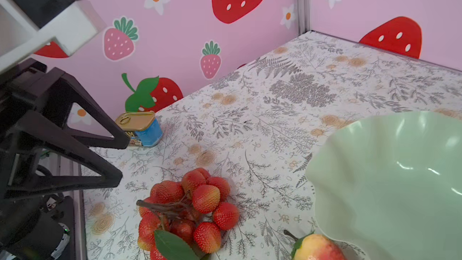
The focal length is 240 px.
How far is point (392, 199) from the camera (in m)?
0.311
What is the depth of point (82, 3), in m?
0.140
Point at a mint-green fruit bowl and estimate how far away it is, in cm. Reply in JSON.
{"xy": [460, 214], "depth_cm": 27.8}
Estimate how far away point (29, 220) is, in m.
0.336
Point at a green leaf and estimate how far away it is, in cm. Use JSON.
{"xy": [171, 245], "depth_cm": 27.7}
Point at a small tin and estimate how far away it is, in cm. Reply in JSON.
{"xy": [139, 124], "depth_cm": 50.4}
